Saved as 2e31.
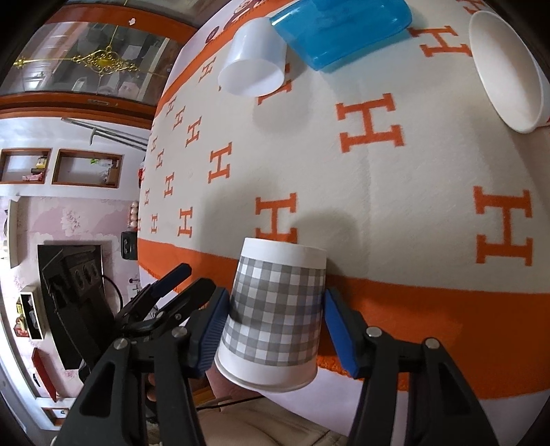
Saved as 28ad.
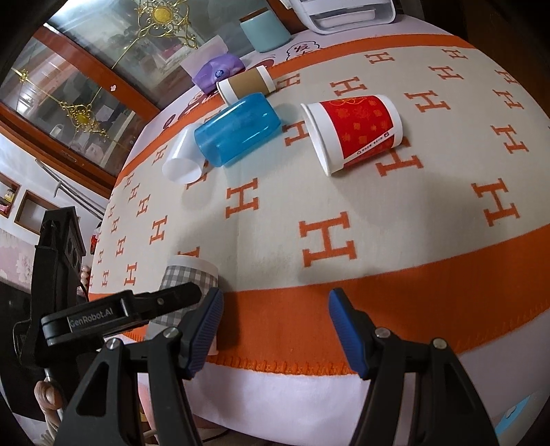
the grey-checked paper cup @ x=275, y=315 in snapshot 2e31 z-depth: 10 centimetres.
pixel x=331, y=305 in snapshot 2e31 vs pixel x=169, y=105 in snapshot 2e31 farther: Pixel x=169, y=105 in snapshot 2e31.
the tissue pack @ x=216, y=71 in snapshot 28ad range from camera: 40 centimetres.
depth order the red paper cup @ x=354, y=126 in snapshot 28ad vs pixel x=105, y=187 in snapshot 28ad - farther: Pixel x=105, y=187 in snapshot 28ad.
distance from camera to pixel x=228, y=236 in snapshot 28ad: 23 centimetres.
